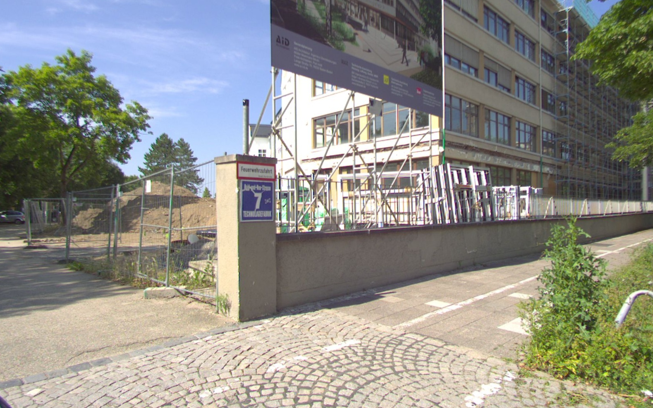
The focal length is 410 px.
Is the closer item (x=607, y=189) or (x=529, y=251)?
(x=529, y=251)

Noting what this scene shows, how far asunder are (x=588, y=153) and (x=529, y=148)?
16.0 meters

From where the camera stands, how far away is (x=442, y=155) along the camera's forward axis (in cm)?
2585

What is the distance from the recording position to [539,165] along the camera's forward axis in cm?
3829

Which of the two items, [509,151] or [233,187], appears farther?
[509,151]

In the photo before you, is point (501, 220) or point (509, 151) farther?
point (509, 151)

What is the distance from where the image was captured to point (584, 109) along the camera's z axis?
4434 cm

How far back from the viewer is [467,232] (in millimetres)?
9087

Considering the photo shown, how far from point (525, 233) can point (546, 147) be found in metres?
36.8

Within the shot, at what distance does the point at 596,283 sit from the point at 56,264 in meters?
13.1

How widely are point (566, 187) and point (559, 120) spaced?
810 centimetres

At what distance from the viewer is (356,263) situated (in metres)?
6.47

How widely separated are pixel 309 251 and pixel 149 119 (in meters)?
27.0

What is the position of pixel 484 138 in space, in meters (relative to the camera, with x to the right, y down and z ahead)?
(11.61, -4.67, 30.31)

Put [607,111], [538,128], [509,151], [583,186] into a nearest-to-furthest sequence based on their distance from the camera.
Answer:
[509,151] < [538,128] < [583,186] < [607,111]

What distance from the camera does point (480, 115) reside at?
30010 mm

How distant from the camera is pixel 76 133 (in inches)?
991

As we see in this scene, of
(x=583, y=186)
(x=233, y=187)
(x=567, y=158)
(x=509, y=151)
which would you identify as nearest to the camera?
(x=233, y=187)

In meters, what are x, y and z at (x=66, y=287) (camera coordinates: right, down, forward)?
(-4.69, 1.46, 7.46)

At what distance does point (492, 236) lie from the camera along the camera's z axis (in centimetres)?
995

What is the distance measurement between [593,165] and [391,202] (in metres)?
55.6

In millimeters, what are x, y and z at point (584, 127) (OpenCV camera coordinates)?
(27427, -7941, 43838)

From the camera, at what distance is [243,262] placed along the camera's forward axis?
10.6m
